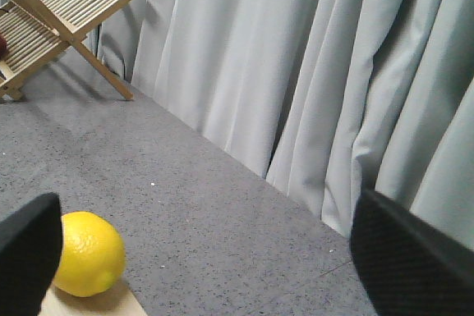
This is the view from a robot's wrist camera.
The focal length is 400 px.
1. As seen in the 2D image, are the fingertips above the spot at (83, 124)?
no
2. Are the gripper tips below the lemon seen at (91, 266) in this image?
no
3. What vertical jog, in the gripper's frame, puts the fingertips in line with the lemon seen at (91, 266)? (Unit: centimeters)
16.5 cm down
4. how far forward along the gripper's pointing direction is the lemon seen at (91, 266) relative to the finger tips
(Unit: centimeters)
about 16.9 cm
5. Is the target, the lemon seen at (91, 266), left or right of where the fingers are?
left
